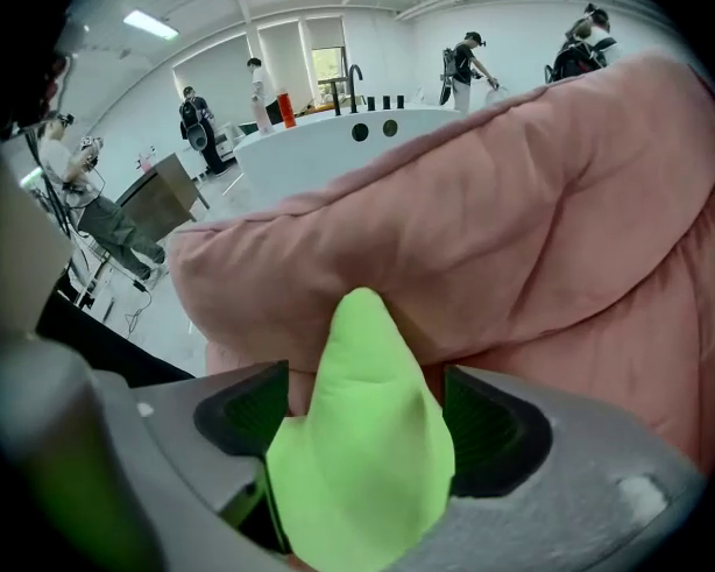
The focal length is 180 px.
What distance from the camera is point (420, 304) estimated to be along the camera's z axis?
0.392 ft

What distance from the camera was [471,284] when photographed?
0.105m

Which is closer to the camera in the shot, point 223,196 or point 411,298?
point 411,298

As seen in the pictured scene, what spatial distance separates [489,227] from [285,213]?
0.149 meters

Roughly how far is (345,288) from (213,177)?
346.9 cm

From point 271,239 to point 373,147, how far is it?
1.119 meters

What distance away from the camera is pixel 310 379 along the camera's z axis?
198mm

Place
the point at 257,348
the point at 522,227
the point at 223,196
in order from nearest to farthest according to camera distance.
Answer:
the point at 522,227
the point at 257,348
the point at 223,196

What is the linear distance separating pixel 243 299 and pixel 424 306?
0.482 feet

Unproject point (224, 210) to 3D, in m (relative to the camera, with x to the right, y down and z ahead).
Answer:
(-1.382, -0.766, 1.480)

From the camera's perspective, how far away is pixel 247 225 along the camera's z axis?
0.433ft

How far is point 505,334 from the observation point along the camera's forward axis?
12.9 cm

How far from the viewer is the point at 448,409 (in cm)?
6.6

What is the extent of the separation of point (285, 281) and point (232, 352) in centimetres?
16.0

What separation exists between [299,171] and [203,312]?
101.7cm

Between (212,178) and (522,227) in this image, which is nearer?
(522,227)

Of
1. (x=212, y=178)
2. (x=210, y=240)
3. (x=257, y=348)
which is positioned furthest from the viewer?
(x=212, y=178)

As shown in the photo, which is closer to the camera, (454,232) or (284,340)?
(454,232)

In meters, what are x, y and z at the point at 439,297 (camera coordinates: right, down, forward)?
(0.056, 0.008, 0.114)

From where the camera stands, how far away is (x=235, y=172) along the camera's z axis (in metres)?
1.922

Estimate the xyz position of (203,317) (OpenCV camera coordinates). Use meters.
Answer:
(-0.172, 0.036, 0.160)

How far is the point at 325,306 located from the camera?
13.5cm

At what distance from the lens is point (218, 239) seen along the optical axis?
5.06 inches
